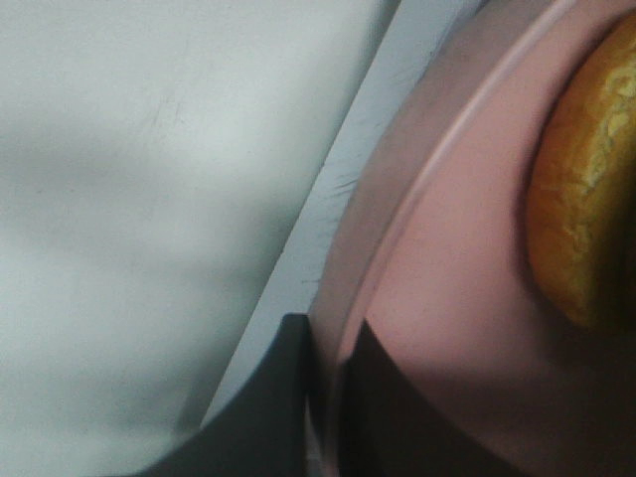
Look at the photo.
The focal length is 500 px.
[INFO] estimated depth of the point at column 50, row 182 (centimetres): 14.8
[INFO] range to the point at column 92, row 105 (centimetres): 14.7
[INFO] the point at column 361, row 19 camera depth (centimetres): 18.4
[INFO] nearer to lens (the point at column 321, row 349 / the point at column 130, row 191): point at column 321, row 349
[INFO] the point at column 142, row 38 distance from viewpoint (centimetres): 14.8
